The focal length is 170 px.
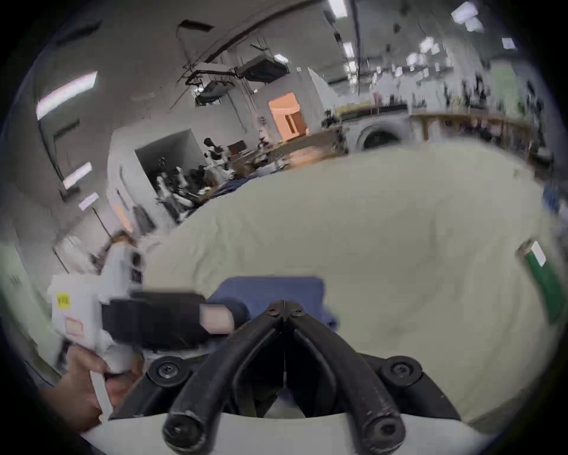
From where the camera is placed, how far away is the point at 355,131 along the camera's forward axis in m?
1.114

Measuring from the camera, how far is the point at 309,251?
1.071ft

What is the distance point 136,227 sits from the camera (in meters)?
3.144

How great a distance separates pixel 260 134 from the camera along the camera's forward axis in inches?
216.71

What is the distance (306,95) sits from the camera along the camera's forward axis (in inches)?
184.81

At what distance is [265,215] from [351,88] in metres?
7.866

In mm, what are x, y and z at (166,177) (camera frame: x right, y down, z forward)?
(-2162, -918, 2533)

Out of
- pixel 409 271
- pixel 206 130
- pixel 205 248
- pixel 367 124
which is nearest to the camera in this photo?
pixel 409 271

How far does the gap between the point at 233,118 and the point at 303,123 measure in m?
2.600

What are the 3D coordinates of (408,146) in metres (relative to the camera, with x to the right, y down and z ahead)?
(0.647, -0.419, 0.647)

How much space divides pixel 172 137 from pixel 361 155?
17.217 feet

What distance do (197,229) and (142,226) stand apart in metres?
3.983

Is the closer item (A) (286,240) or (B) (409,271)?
(B) (409,271)

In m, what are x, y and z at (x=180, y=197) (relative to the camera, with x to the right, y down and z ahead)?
(-1.949, -0.565, 2.733)

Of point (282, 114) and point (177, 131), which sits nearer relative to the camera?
point (177, 131)

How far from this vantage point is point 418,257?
20.5cm

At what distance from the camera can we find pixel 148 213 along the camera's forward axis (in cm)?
325.7

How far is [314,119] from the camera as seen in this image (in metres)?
5.163

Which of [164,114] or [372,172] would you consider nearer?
[372,172]

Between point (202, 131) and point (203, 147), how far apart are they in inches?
23.28

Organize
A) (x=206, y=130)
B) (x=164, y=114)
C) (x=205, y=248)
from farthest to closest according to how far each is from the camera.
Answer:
(x=206, y=130) > (x=164, y=114) > (x=205, y=248)

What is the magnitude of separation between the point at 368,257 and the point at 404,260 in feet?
0.201

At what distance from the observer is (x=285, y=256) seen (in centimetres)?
34.3
